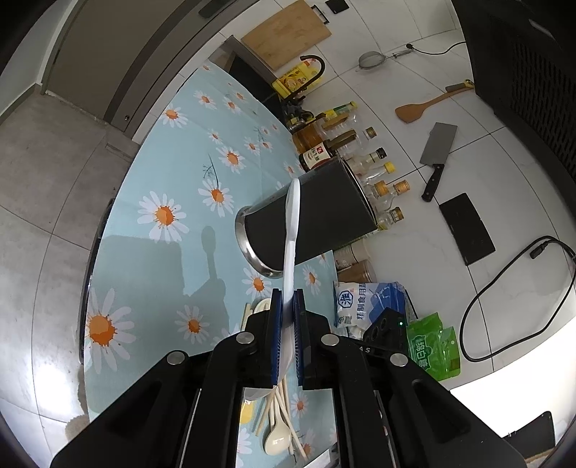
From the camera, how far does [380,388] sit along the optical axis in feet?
0.202

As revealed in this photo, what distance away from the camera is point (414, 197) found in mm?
529

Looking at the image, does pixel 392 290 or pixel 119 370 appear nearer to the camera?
pixel 119 370

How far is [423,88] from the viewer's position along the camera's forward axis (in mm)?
599

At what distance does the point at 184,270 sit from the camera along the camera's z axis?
206mm

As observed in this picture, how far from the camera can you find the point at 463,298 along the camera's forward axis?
14.78 inches

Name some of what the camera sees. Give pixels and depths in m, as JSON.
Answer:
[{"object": "white plastic spoon", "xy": [292, 223], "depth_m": 0.120}, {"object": "green packet", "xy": [432, 345], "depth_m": 0.358}, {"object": "black utensil holder", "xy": [317, 212], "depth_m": 0.249}, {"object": "cleaver", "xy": [437, 158], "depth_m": 0.501}]

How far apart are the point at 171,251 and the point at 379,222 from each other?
468 millimetres

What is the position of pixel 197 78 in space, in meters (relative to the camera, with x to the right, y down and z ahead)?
(-0.206, -0.364, 0.368)

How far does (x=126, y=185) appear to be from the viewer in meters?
0.177

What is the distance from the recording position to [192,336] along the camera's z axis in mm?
181

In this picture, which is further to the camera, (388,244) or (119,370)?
(388,244)

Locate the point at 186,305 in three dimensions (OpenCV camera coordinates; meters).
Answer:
(-0.098, 0.062, 0.191)

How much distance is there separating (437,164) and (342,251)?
37.0 cm

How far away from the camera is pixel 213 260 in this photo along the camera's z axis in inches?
9.63

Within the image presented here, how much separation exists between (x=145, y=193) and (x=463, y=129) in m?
0.803

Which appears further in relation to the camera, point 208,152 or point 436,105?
point 436,105

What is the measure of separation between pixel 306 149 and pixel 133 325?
2.399ft
